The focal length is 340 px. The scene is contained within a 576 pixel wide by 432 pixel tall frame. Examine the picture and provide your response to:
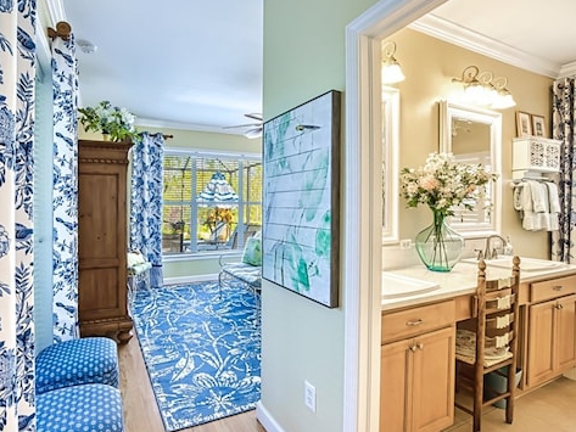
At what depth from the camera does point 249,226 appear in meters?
6.15

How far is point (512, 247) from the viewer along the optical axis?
3.18 m

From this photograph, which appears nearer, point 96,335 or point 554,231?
point 96,335

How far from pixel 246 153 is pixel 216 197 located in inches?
37.6

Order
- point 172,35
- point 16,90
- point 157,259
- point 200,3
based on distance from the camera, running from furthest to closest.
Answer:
point 157,259 → point 172,35 → point 200,3 → point 16,90

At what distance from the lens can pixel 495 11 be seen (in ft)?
8.14

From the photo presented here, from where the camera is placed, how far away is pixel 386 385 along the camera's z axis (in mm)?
1644

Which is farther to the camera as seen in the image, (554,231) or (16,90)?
(554,231)

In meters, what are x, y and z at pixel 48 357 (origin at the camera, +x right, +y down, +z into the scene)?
(-1.27, 0.75, 1.65)

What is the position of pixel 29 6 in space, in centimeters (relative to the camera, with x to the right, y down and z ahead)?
(-83, -67, 103)

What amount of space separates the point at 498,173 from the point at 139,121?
461cm

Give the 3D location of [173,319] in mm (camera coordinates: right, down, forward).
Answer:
(-1323, 1188, 3755)

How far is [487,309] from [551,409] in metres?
1.02

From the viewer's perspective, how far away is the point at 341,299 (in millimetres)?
1448

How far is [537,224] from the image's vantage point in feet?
10.5

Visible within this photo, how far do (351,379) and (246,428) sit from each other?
99 centimetres

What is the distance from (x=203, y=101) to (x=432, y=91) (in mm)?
2736

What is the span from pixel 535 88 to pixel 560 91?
0.81 feet

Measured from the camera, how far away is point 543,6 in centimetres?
246

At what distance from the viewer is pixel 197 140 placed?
5.63m

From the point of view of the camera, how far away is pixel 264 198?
6.61 ft

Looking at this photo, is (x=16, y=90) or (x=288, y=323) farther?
(x=288, y=323)

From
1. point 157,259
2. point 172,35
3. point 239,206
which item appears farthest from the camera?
point 239,206
